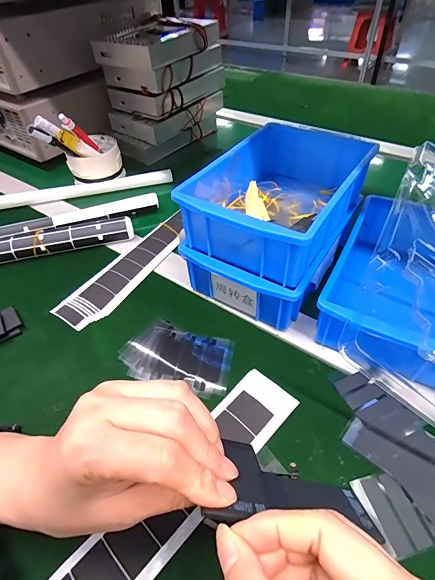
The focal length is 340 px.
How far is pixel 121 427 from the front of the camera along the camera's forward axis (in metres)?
0.161

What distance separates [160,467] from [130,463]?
13mm

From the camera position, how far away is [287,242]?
26.4 cm

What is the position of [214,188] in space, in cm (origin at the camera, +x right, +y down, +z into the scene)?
(-0.3, -10.8, 36.1)

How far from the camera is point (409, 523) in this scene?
0.776ft

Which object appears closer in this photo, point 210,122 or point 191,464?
point 191,464

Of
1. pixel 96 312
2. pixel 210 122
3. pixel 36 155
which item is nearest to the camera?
pixel 96 312

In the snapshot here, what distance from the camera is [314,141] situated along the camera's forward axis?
15.87 inches

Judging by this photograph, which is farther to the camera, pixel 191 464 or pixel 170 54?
pixel 170 54

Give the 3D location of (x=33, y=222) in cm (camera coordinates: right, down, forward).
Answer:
(-25.4, -9.3, 46.7)

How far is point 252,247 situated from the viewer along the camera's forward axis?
0.985 feet

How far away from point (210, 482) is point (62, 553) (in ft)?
0.501

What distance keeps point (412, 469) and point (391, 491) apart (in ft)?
0.084

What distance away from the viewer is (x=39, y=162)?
2.036ft

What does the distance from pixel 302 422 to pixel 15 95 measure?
0.624 m

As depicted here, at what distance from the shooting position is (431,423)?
0.282m

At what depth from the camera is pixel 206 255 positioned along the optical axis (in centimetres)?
33.5

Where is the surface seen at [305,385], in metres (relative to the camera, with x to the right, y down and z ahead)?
(0.080, 0.087, 0.310)

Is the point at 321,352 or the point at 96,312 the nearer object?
the point at 321,352

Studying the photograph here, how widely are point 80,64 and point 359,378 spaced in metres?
0.662

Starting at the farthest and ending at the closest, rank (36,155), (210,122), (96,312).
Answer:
(210,122) → (36,155) → (96,312)

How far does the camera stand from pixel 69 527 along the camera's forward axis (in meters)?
0.169

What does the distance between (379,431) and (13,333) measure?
36.6 centimetres
